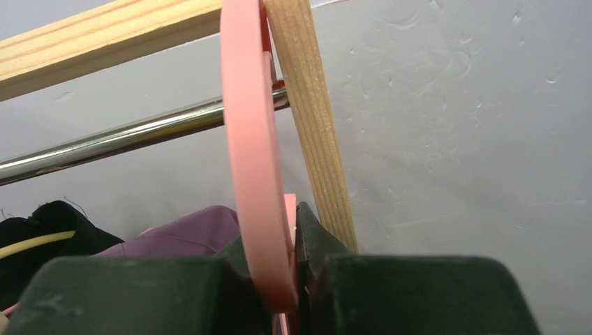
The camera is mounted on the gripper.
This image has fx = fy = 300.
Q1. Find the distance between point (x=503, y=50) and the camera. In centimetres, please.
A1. Roughly 25.7 cm from the viewpoint.

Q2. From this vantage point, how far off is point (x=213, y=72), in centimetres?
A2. That's 29.0 cm.

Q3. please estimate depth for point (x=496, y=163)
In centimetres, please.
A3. Depth: 30.3 cm.

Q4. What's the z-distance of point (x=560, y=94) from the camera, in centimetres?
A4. Depth: 26.9 cm.

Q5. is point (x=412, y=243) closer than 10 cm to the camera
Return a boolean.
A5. False

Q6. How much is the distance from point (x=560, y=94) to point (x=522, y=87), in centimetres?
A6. Close to 3.5 cm.

